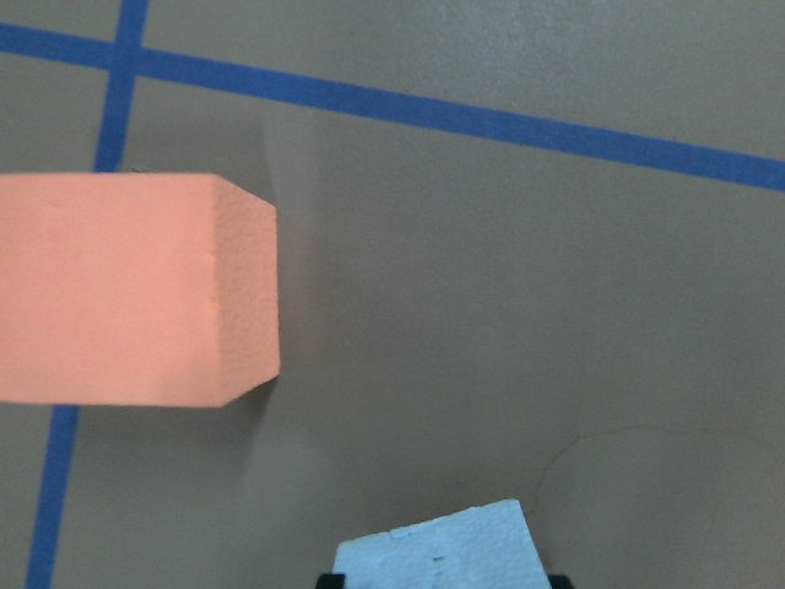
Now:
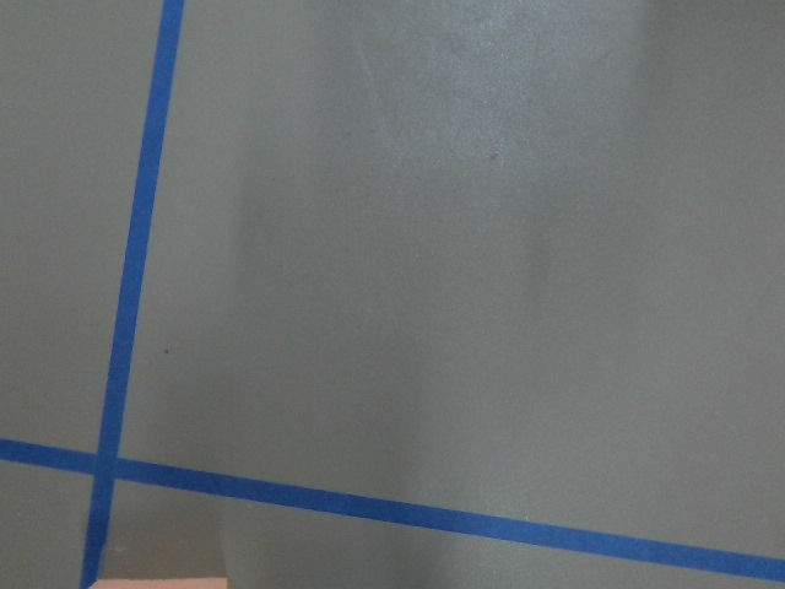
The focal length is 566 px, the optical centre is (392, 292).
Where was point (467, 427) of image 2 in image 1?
[600, 14]
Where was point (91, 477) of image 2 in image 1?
[106, 74]
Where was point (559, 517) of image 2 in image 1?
[715, 135]
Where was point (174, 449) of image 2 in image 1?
[214, 38]
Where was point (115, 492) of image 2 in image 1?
[136, 94]
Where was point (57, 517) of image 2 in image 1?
[59, 125]
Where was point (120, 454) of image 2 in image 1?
[144, 43]
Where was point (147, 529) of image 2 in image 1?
[175, 142]
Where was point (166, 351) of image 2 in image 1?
out of view
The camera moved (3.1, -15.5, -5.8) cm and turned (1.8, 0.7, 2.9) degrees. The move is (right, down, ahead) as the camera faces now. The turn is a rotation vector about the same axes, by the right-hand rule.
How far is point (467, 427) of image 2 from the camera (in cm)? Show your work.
Same point in image 1: (600, 14)
Lens distortion: small
Without the rotation = (600, 14) rotated by (-1.8, -0.7, -2.9) degrees = (576, 27)
Disparity in y = 27 − 427 = -400 px
Pixels from centre = 27 − 292 = -265 px
Depth = (focal length × move down − pixels from centre × move ahead) / disparity = (566 × (-15.5) − (-265) × (-5.8)) / (-400) = (-8773 − 1537) / (-400) = -10310 / (-400) = 25.8 cm
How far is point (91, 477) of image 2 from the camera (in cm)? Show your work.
Same point in image 1: (106, 74)
Lens distortion: small
Without the rotation = (106, 74) rotated by (-1.8, -0.7, -2.9) degrees = (90, 108)
Disparity in y = 108 − 477 = -369 px
Pixels from centre = 108 − 292 = -184 px
Depth = (focal length × move down − pixels from centre × move ahead) / disparity = (566 × (-15.5) − (-184) × (-5.8)) / (-369) = (-8773 − 1067.2) / (-369) = -9840.2 / (-369) = 26.7 cm
